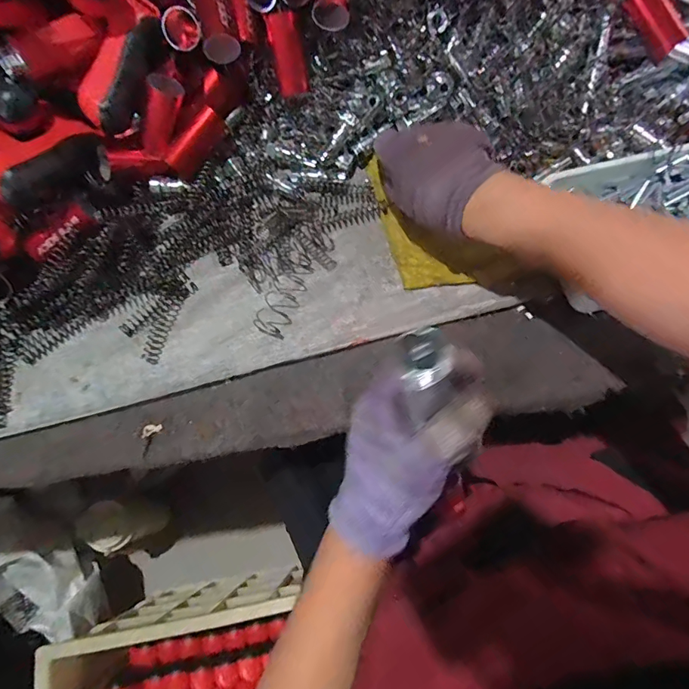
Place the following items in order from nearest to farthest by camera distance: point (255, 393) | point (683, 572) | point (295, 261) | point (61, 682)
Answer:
point (683, 572) < point (255, 393) < point (295, 261) < point (61, 682)

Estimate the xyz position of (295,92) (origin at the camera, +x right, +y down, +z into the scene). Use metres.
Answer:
(-0.044, -0.225, 0.391)

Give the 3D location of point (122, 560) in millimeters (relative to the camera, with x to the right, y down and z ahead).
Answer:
(-412, 400, 810)

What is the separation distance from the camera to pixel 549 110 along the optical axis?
41.6 centimetres

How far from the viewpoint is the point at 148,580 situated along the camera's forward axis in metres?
0.82

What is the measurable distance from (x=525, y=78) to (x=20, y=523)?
94.2 centimetres

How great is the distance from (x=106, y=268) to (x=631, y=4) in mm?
523

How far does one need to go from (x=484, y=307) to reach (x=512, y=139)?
17.2 centimetres

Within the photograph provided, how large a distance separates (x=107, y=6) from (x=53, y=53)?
6.2 cm

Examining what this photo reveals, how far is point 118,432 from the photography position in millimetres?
356

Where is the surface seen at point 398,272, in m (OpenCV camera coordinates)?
(0.049, -0.065, 0.396)

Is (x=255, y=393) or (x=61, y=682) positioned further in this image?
(x=61, y=682)

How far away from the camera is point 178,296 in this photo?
15.49 inches

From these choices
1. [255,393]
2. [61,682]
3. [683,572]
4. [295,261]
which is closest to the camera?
[683,572]

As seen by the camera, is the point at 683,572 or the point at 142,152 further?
the point at 142,152

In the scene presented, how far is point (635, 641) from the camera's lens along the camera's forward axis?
18.0cm

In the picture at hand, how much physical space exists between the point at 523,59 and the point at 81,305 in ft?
1.51

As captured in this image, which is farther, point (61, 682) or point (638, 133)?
point (61, 682)

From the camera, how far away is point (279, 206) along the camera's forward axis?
41.7cm

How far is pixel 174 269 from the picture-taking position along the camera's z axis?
39.9 centimetres

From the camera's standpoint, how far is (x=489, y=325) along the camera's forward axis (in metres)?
0.38

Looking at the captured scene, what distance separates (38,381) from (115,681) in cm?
46.0

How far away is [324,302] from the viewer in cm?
38.9
